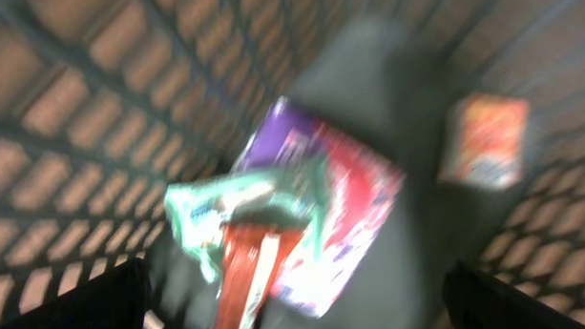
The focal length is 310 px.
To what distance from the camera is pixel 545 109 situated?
26.6cm

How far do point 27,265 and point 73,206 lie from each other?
0.136ft

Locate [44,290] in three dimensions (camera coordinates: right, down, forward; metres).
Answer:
(-0.156, 0.079, 0.193)

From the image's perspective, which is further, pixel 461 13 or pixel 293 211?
pixel 461 13

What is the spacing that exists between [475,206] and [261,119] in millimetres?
212

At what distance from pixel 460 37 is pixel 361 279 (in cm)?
23.2

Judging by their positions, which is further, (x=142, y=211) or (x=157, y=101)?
(x=142, y=211)

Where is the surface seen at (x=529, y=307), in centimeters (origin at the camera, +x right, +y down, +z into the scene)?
(5.0, 3.0, 6.5)

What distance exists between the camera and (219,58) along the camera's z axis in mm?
183

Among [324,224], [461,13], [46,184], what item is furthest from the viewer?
[461,13]

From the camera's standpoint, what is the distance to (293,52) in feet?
0.831

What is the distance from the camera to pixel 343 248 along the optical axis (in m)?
0.224

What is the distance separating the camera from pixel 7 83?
10.3 cm

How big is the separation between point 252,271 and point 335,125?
0.161m

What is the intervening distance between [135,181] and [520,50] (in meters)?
0.303

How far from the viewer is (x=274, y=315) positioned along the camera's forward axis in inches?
10.85

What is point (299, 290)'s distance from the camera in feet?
0.737

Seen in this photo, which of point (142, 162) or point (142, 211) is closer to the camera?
point (142, 162)

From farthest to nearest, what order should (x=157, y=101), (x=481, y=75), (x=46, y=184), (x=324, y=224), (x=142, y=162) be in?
(x=481, y=75) → (x=324, y=224) → (x=142, y=162) → (x=157, y=101) → (x=46, y=184)

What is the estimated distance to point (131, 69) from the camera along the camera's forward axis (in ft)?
0.454

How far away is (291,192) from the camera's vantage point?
0.198 metres

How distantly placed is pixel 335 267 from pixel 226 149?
135 mm

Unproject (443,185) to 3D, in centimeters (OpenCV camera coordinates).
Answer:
(13.9, 1.9, 28.4)
